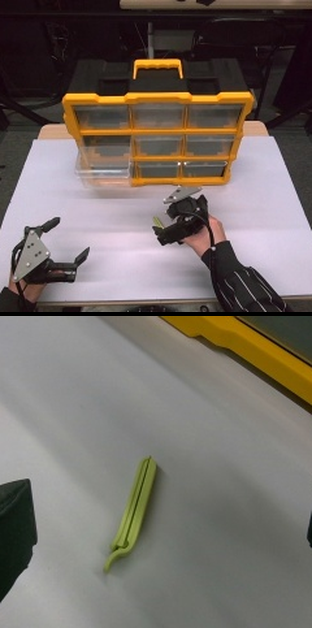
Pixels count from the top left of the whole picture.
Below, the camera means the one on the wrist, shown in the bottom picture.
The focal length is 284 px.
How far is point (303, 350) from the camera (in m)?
0.18
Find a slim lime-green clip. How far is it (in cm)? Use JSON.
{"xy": [133, 510], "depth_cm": 15.0}
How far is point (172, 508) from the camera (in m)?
0.16
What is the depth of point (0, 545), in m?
0.07
